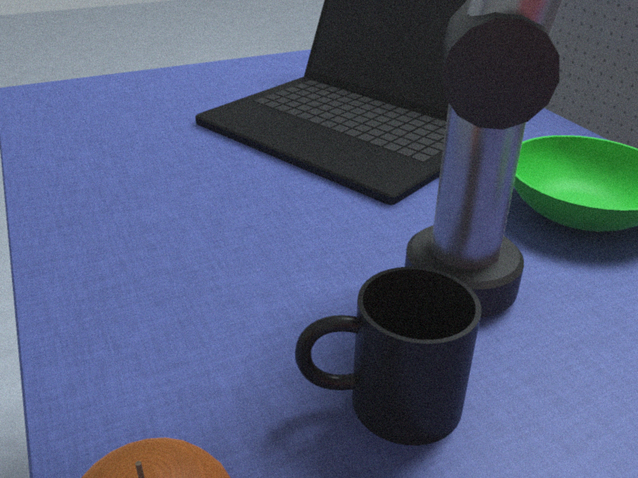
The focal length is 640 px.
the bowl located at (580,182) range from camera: 65.4cm
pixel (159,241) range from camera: 56.8cm
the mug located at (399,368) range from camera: 35.2cm
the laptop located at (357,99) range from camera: 83.3cm
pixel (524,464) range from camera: 37.2cm
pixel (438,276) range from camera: 39.3cm
